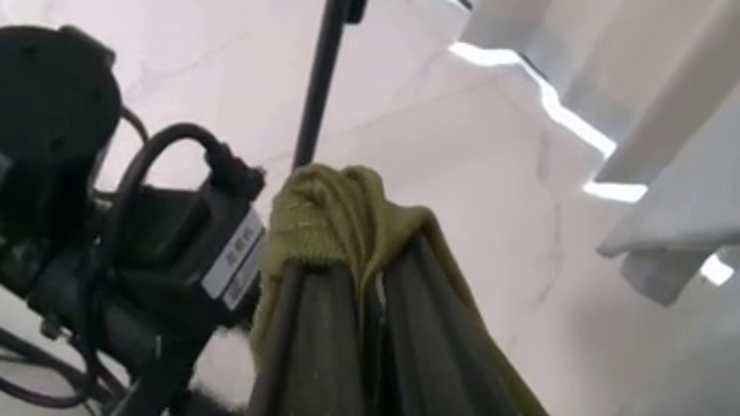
1. Give the 3D distance separating the spot at pixel (494, 110) and the spot at pixel (616, 110). No need to be exact. Answer in a sentence.
That's roughly 0.2 metres.
2. Camera distance of the spot at pixel (573, 1)? No need to be exact. Tell me briefly.
Estimated at 1.4 metres.
3. How far back from the lens is the spot at pixel (522, 331)? No need to be exact. Answer in a sentence.
It's about 1.1 metres away.
4. How far are the spot at pixel (522, 331) and the spot at pixel (256, 97) from each other? No need to be exact. Answer in a sentence.
It's about 0.6 metres.
5. how far away is the spot at pixel (530, 129) from the spot at pixel (588, 35)
No need to be exact. Tell me briefly.
approx 0.2 metres
6. Could you estimate how far the spot at pixel (494, 110) is from the camera? No need to be exact. Tell me briefly.
About 1.4 metres.
